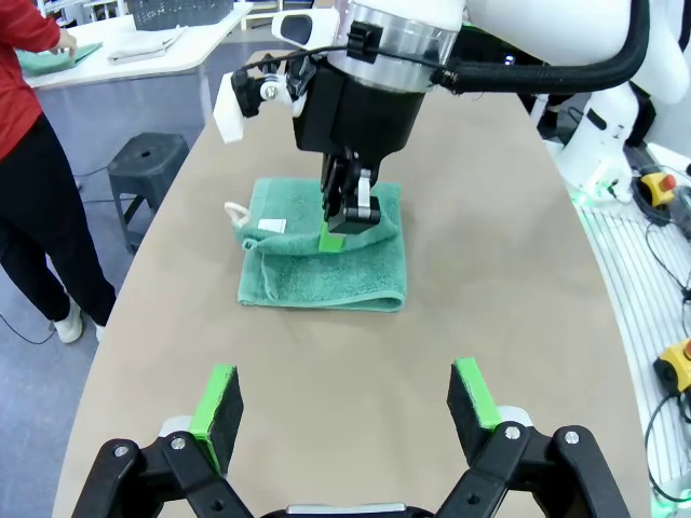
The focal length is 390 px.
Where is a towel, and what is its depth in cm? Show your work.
Position in the image: (325, 264)
Edge pixels: (241, 240), (404, 247)
Apparent size = √((404 - 241)² + (247 - 240)²) = 163 px
Actual size ≈ 18.5 cm
Depth = focal length × actual size / apparent size = 390 × 18.5 / 163 = 44.3 cm
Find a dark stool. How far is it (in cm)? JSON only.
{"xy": [146, 162], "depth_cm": 123.3}
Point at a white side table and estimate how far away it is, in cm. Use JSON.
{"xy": [206, 44], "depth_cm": 86.5}
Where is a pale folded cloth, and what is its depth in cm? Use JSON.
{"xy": [141, 44], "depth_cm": 85.8}
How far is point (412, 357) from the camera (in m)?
0.371
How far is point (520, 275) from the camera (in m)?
0.443
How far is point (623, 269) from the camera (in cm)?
65.3
